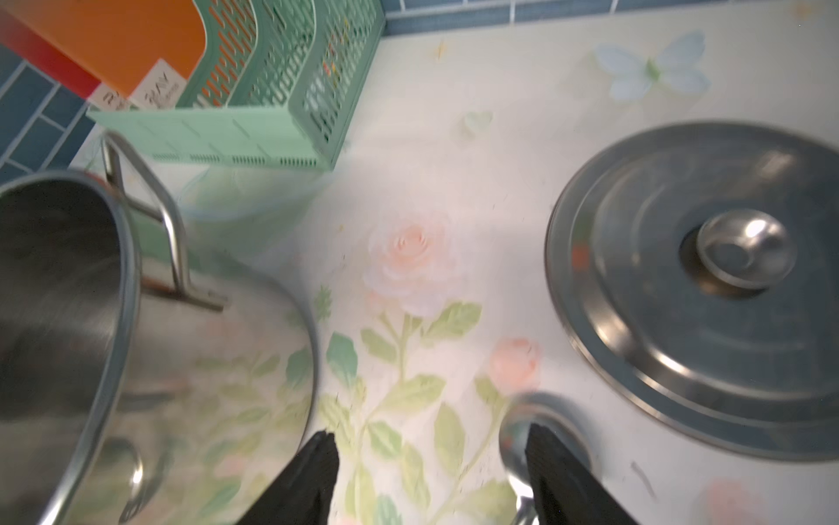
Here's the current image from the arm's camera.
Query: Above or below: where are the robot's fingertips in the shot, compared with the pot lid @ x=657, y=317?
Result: Below.
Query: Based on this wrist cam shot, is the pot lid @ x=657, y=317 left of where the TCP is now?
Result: No.
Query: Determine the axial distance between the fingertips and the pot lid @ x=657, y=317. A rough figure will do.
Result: 0.13 meters.
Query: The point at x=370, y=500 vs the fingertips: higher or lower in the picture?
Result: Lower.
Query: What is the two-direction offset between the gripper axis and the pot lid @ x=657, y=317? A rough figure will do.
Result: Right 0.18 meters, down 0.04 meters.
